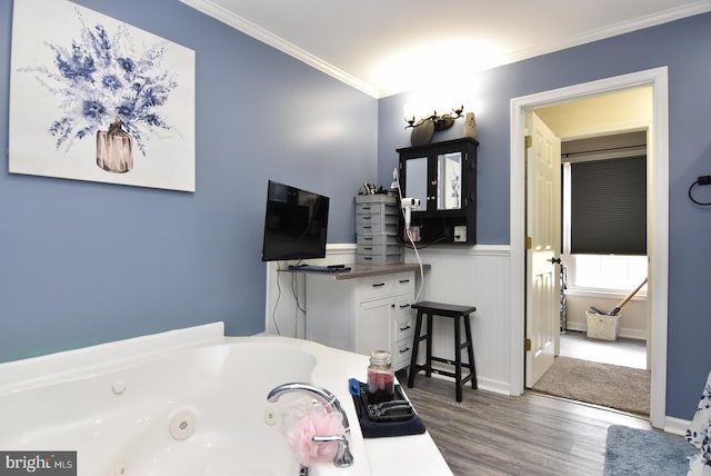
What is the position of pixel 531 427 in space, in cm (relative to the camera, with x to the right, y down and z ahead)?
(107, 115, 241)

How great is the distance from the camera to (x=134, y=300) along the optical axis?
6.44ft

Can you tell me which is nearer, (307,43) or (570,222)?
(307,43)

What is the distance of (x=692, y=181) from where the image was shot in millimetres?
2301

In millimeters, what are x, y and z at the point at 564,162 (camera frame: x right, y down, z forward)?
(2711, -971, 5125)

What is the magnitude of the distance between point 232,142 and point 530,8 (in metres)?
1.94

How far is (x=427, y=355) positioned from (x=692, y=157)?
7.06 feet

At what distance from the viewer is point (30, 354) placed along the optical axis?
1.64m

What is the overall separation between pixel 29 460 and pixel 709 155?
3.54 m

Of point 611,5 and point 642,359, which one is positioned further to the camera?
point 642,359

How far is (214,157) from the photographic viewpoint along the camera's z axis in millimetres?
2328

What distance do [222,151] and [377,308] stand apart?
1466mm

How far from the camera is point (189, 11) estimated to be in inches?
86.7

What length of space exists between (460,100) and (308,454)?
2.88 m

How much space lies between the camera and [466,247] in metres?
3.17

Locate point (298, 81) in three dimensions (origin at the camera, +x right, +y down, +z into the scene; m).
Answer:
(-0.42, -1.14, 2.88)

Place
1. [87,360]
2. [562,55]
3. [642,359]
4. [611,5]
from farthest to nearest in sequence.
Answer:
1. [642,359]
2. [562,55]
3. [611,5]
4. [87,360]

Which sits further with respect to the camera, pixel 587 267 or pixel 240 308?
pixel 587 267

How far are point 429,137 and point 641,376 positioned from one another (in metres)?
2.69

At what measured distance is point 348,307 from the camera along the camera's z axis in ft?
8.60

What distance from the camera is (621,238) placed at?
15.6 ft

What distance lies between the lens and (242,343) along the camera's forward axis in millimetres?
2152

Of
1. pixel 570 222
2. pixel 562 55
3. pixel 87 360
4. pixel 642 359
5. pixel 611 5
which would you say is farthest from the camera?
pixel 570 222
